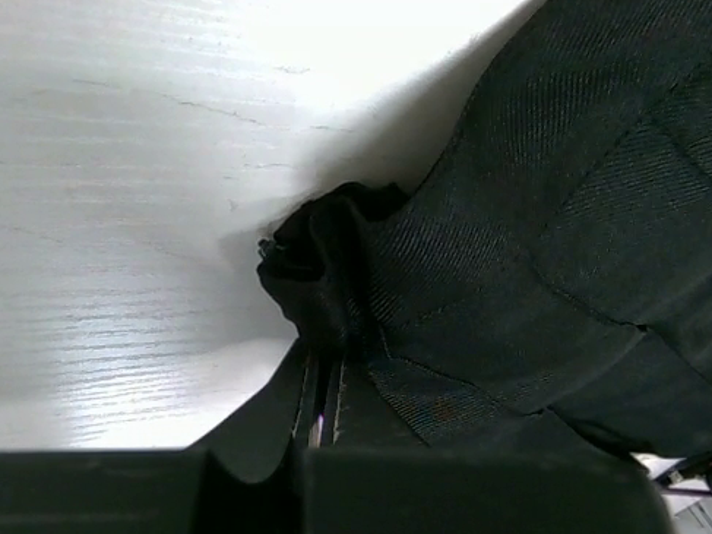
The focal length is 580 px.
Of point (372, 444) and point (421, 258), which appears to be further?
point (421, 258)

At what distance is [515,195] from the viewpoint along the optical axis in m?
0.135

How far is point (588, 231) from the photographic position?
0.492 ft

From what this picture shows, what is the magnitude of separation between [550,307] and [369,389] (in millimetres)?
82

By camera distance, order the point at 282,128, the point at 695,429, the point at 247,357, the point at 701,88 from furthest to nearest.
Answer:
1. the point at 695,429
2. the point at 247,357
3. the point at 701,88
4. the point at 282,128

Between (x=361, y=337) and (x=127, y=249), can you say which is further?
(x=361, y=337)

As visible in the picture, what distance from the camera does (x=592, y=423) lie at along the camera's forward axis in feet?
0.973

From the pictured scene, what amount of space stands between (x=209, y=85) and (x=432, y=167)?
0.054 meters

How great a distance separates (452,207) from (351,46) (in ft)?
0.146

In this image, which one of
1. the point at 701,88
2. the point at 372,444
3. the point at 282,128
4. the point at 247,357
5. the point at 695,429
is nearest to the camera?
the point at 372,444

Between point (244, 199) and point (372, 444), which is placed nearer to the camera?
point (372, 444)

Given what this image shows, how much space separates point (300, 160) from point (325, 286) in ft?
0.091

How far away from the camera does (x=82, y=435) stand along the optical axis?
159mm

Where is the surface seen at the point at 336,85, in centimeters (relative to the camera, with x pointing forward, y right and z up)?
(10.7, -0.3, 3.3)

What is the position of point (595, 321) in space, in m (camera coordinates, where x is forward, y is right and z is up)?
(0.183, 0.077, -0.017)

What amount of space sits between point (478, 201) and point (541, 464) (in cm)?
10.4

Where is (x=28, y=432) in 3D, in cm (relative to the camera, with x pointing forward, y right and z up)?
(14.9, -8.7, -4.4)

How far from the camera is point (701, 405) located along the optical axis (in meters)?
0.318

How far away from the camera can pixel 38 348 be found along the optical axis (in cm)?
12.8

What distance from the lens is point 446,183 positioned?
12.8 centimetres

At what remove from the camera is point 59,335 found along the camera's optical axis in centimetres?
12.7

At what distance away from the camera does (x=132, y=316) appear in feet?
0.430

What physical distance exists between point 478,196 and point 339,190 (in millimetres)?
32
